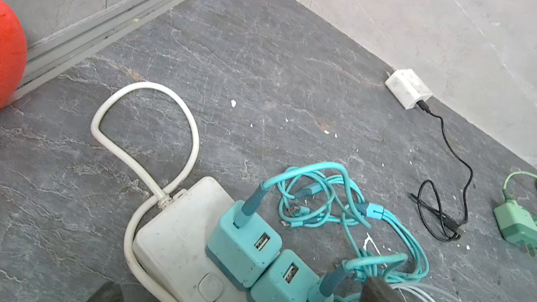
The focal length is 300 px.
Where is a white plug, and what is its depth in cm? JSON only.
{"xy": [406, 86], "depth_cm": 50.2}
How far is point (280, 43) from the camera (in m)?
0.482
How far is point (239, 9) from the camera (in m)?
0.494
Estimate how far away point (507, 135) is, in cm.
59.6
